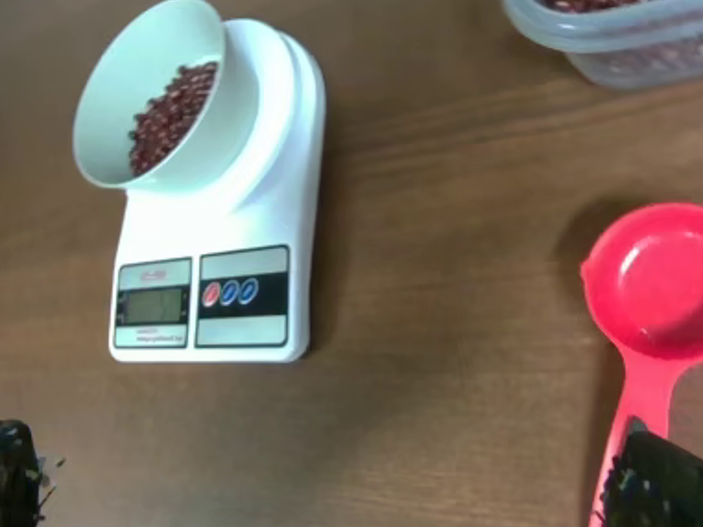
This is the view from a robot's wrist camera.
Question: Pick the farther one: the surface at (397,338) or the surface at (696,317).
[a] the surface at (696,317) [b] the surface at (397,338)
Answer: [b]

Question: the depth at the surface at (87,107)?
[a] 363 millimetres [b] 109 millimetres [c] 199 millimetres [d] 663 millimetres
Answer: [a]

Question: Straight-line distance, the surface at (397,338) to the surface at (178,463)?
[a] 18 millimetres [b] 157 millimetres [c] 76 millimetres [d] 37 millimetres
Answer: [b]

